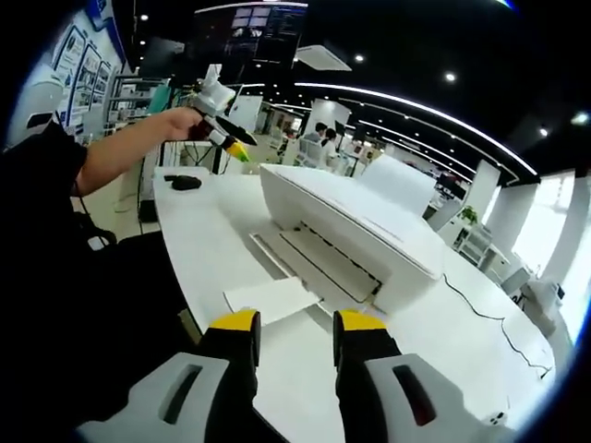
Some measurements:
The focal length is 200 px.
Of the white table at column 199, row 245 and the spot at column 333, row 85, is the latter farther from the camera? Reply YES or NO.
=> YES
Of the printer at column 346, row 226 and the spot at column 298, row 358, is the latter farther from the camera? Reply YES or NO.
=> NO
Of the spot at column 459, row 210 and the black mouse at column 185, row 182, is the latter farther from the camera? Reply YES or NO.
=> NO
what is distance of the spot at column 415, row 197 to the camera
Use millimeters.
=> about 477mm
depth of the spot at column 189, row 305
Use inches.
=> about 9.0in
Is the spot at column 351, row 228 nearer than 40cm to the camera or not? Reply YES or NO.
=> YES
